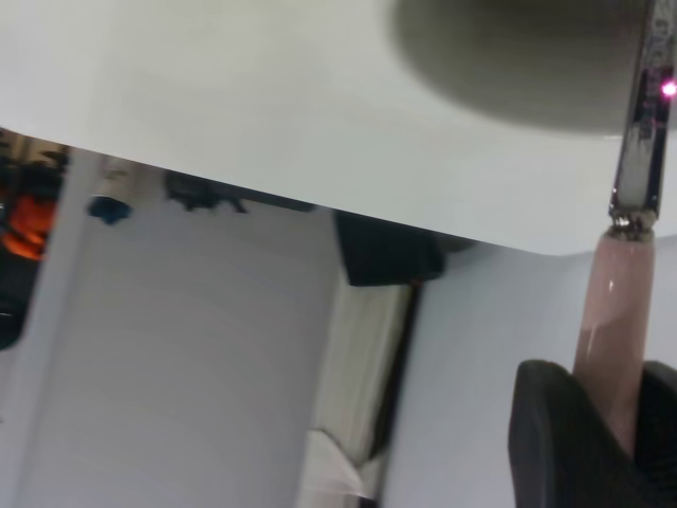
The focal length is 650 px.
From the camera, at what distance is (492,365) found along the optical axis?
0.966 m

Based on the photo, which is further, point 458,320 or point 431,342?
point 431,342

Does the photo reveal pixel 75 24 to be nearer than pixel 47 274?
Yes

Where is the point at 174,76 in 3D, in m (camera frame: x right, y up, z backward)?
(-0.112, 0.121, -0.427)

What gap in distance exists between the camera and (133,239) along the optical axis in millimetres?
1594

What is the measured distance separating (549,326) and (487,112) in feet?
1.646

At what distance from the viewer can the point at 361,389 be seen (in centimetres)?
139.4

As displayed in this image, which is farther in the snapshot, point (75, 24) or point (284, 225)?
point (284, 225)

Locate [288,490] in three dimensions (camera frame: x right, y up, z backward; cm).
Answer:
(-14.2, -56.6, -161.0)

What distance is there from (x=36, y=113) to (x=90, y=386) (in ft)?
3.601

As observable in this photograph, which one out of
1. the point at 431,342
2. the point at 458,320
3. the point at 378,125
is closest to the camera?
the point at 378,125

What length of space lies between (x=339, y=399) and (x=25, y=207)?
10.366ft

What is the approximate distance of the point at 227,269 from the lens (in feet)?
5.361

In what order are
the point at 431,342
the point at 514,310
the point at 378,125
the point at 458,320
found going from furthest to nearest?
the point at 431,342 → the point at 458,320 → the point at 514,310 → the point at 378,125

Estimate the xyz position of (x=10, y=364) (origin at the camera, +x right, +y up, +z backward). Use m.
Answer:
(-2.615, -0.802, -5.101)

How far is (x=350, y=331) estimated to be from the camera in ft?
4.881

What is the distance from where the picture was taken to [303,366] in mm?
1650

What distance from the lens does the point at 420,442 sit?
3.872ft

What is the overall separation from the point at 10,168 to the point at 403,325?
320.4 cm

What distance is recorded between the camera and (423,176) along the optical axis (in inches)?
21.28

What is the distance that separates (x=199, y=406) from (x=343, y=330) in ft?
1.329

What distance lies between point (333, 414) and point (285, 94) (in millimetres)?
1113

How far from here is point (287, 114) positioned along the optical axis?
1.498ft
